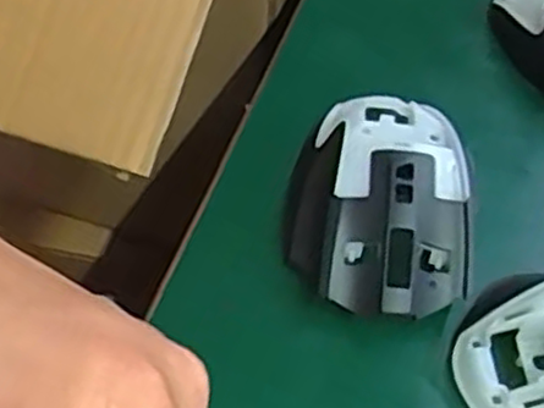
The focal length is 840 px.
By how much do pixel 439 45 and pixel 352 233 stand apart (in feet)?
0.47

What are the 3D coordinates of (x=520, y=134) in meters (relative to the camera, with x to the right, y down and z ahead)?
(0.115, -0.032, 0.387)

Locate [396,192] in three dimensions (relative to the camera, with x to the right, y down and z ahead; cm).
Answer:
(4.8, -0.4, 32.2)

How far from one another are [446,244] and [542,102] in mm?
114

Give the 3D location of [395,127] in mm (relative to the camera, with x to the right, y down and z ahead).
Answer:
(51, -31, 346)

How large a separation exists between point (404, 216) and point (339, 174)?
3.1 centimetres

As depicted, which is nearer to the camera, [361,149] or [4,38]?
[361,149]

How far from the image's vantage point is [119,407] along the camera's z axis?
0.502ft

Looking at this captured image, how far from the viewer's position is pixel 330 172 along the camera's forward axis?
340 mm

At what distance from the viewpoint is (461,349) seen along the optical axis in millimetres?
313

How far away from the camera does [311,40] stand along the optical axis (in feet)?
1.46

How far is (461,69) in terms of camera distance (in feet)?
1.35

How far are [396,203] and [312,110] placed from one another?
0.418 ft

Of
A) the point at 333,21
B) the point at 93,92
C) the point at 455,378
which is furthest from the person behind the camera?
the point at 333,21

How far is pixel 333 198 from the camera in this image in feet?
1.07

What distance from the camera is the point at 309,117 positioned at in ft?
1.43

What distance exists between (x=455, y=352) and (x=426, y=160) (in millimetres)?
76

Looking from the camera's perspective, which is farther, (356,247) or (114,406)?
(356,247)

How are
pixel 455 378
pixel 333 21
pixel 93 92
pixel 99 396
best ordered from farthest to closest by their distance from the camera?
pixel 333 21, pixel 93 92, pixel 455 378, pixel 99 396

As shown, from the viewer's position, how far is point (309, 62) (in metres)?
0.44

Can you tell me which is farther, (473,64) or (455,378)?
(473,64)

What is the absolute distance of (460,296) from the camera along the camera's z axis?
31.7cm

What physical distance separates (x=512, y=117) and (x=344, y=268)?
5.03 inches
